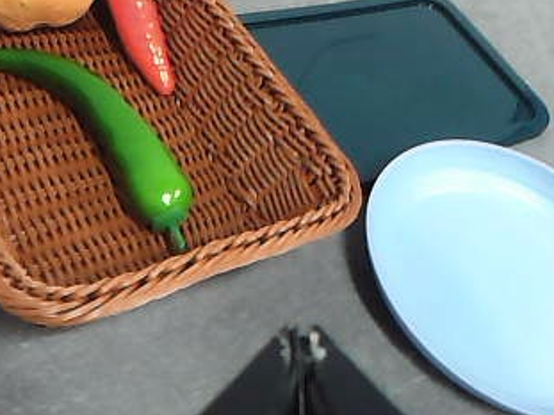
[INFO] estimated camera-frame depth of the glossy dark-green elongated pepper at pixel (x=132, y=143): 41 cm
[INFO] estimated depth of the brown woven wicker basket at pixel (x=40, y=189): 42 cm
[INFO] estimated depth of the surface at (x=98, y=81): 44 cm
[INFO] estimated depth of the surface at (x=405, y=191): 50 cm
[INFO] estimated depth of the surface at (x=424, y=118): 57 cm
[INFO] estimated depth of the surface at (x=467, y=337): 46 cm
